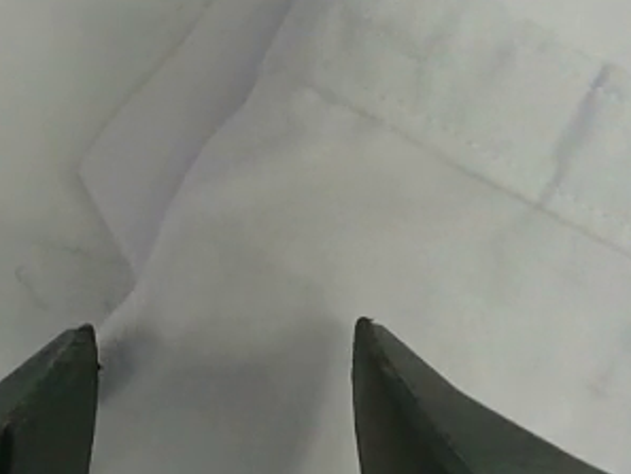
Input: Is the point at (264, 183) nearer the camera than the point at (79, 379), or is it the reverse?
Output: the point at (79, 379)
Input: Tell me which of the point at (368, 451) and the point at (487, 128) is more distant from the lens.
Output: the point at (487, 128)
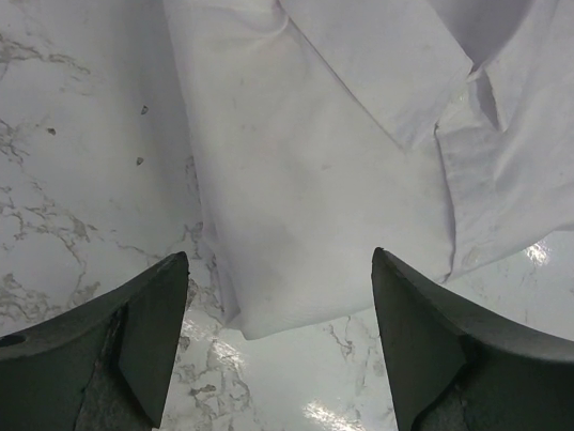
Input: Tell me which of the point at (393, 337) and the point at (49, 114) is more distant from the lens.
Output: the point at (49, 114)
